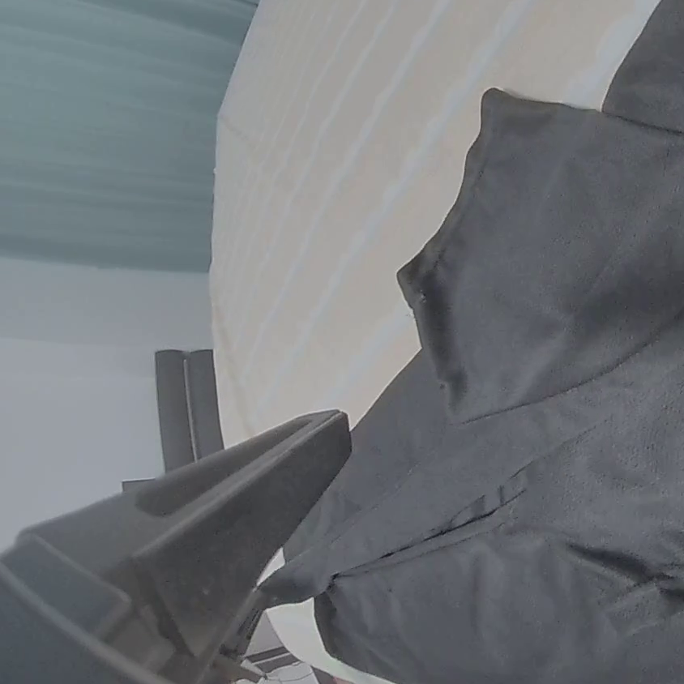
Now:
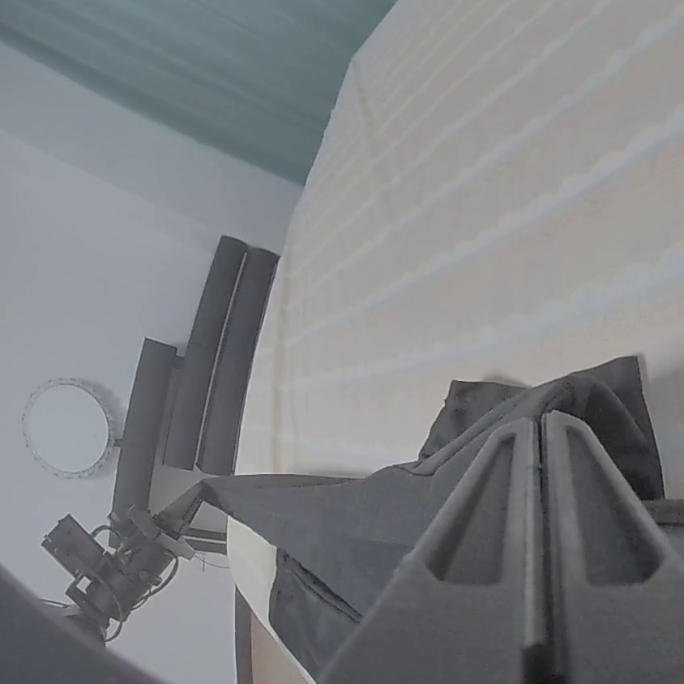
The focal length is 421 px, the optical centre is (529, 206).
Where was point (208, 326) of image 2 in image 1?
[176, 433]
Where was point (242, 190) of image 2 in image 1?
[158, 299]
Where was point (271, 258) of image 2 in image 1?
[212, 355]
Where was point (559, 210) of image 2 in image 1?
[415, 60]
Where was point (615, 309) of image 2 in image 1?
[476, 83]
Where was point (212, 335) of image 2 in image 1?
[186, 453]
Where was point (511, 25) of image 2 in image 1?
out of view
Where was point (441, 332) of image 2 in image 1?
[357, 226]
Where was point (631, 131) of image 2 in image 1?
out of view
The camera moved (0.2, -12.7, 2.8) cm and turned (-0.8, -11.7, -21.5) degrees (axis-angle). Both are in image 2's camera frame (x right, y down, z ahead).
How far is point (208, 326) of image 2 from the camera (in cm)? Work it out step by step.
In image 1: (176, 433)
Lens distortion: too large to triangulate
Depth by eye ≈ 173.0 cm
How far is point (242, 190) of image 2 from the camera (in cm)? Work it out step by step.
In image 1: (158, 299)
Lens distortion: too large to triangulate
Depth by eye ≈ 214.9 cm
